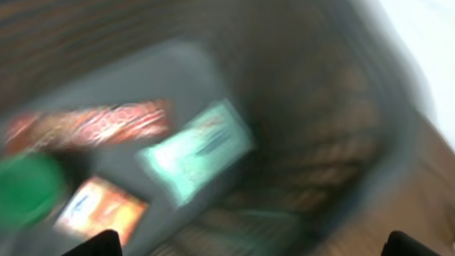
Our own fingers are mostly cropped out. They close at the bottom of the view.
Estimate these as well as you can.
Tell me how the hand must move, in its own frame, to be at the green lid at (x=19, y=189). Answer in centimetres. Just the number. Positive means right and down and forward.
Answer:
(-25.9, 14.8, 23.2)
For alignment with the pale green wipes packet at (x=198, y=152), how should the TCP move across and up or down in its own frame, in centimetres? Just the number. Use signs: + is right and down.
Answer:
(-7.0, 15.4)
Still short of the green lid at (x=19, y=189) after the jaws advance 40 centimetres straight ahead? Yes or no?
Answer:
No.
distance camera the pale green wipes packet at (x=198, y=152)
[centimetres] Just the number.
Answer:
45.7
